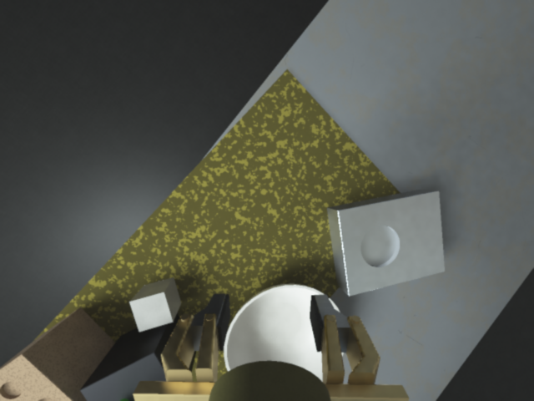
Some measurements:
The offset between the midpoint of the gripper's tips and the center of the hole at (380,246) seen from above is 0.16 meters.
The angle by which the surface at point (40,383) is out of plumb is 90°.
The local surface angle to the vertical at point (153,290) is 0°.
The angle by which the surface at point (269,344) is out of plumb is 87°.
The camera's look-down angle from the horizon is 80°.
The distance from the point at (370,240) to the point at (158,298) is 0.26 meters.
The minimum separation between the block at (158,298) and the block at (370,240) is 0.21 meters.
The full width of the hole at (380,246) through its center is 0.05 meters.
